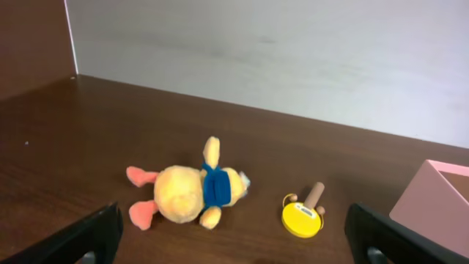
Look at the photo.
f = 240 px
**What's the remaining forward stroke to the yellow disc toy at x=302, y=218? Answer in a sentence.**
The forward offset of the yellow disc toy at x=302, y=218 from the gripper's fingertips along the gripper's pointing direction is 16.0 cm.

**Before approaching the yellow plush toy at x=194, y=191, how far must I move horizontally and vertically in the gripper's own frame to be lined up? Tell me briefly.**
It's 4.6 cm left and 10.7 cm down.

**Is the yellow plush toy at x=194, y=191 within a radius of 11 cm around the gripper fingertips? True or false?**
False

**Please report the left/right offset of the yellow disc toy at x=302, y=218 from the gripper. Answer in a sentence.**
Compared with the fingertips, the yellow disc toy at x=302, y=218 sits off to the side by 8.9 cm right.

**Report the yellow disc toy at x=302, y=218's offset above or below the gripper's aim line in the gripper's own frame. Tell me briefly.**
It's 16.7 cm down in the gripper's frame.

